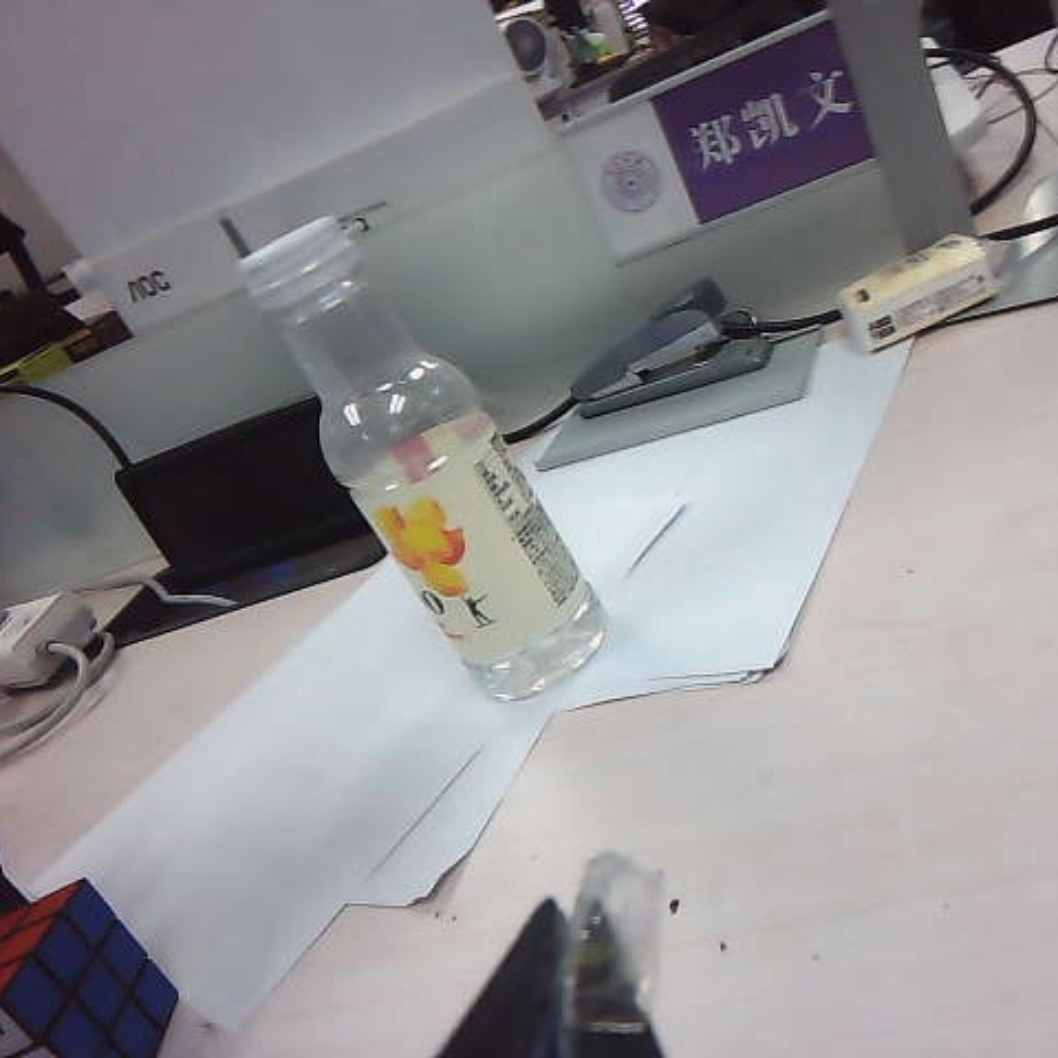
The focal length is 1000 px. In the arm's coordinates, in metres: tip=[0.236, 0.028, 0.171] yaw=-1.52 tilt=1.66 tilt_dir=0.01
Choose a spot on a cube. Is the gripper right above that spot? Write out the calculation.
Cube: pixel (31, 979)
Going straight down, the gripper lands: below the picture
Offset right in the picture ≈ -0.243 m
Offset up in the picture ≈ 0.140 m
Picture right, in the arm's axes = (cos(yaw), sin(yaw)) = (cos(-1.52), sin(-1.52)) = (0.051, -0.999)
Picture up, in the arm's axes = (-sin(yaw), cos(yaw)) = (0.999, 0.051)
Move = offset right × picture right + offset up × picture up = -0.243 × (0.051, -0.999) + 0.140 × (0.999, 0.051) = (0.127, 0.250) m
Goal = tip + move = (0.236, 0.028) + (0.127, 0.250) = (0.363, 0.278) m
Distance to move = √(0.127² + 0.250²) = 0.280 m
Lined up (within 0.02 m)? 0.280 ≥ 0.02, so no
